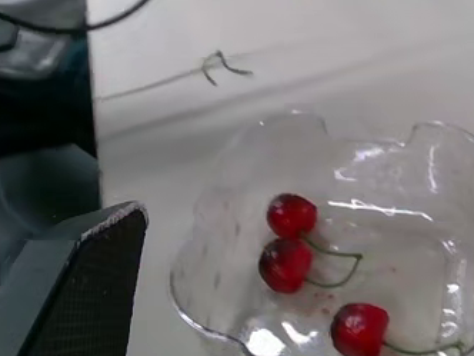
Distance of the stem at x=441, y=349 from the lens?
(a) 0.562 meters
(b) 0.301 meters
b
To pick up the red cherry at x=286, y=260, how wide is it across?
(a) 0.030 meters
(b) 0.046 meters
a
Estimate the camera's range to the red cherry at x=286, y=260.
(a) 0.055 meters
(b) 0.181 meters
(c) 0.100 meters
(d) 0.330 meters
d
